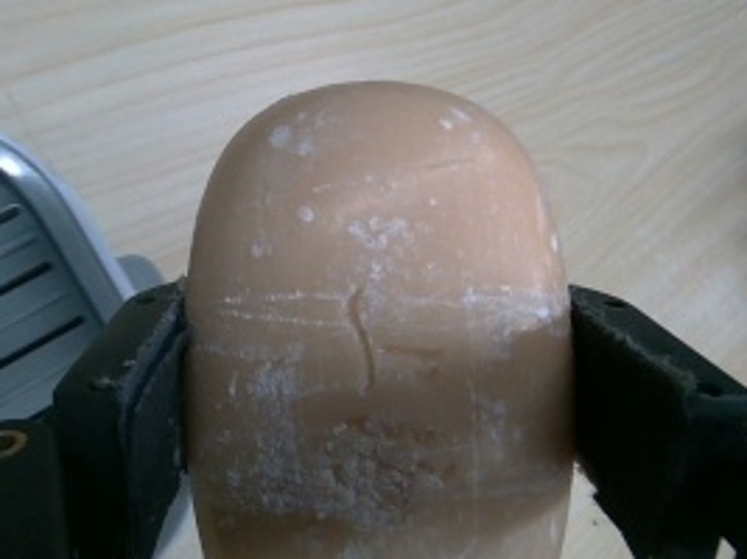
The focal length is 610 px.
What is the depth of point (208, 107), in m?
0.234
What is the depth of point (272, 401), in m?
0.080
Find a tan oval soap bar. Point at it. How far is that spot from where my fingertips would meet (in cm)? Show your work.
Where the fingertips would meet: pixel (374, 322), depth ≈ 11.2 cm
Tan oval soap bar: pixel (381, 451), depth ≈ 7.8 cm
Ahead = object depth - fingertip depth = 7.8 - 11.2 = -3.4 cm
Right of the fingertips ≈ -0.2 cm
Down from the fingertips ≈ 1.5 cm
Straight-line distance = √(ahead² + right² + down²) = √((-3.4)² + (-0.2)² + 1.5²) = 3.7 cm
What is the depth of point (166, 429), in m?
0.080
